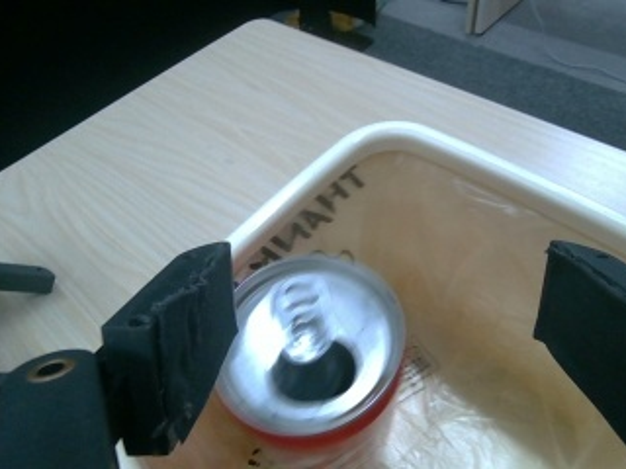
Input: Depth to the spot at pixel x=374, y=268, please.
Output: 23.8 centimeters
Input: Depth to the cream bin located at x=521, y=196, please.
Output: 14.9 centimeters
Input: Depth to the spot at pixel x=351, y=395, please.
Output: 10.9 centimeters
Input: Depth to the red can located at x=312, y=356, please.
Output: 11.8 centimeters
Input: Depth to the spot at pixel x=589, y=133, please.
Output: 121.4 centimeters
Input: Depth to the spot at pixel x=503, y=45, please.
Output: 152.6 centimeters
